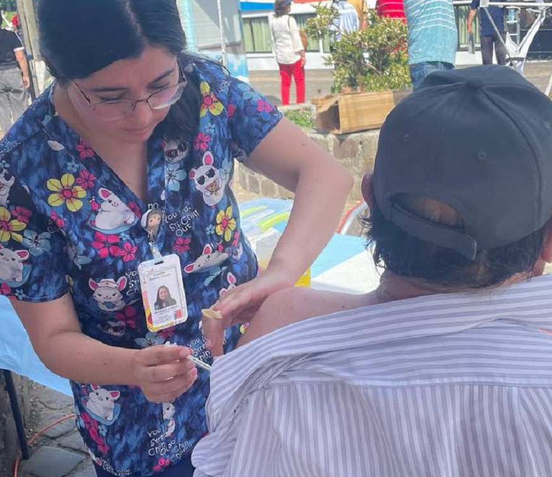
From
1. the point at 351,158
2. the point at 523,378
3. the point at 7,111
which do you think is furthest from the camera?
the point at 7,111

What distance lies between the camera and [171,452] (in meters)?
1.63

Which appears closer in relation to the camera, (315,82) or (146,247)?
(146,247)

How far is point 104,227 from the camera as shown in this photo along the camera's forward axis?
144cm

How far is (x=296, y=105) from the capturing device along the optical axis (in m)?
8.12

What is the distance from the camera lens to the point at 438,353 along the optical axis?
2.90 feet

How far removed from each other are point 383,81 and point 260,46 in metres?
15.2

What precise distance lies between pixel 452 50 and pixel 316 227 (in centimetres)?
440

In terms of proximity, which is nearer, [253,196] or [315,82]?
[253,196]

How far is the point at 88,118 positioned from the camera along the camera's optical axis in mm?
1430

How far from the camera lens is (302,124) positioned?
23.4ft

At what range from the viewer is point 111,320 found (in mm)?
1535

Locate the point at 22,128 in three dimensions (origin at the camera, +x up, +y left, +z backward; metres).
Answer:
(0.23, 0.54, -1.43)

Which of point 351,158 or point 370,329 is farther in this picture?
point 351,158

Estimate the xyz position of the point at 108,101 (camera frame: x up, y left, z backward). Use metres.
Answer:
(0.28, 0.34, -1.39)

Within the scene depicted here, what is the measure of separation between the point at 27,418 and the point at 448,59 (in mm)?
4104

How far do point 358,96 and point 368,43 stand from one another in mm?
875

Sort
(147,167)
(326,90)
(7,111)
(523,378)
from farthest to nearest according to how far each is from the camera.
(326,90), (7,111), (147,167), (523,378)

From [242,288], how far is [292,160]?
0.39m

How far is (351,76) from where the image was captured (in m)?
6.80

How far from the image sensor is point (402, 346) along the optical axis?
0.91m

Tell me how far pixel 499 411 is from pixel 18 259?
101cm

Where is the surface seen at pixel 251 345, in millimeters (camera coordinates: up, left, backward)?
(-165, 38, -1049)
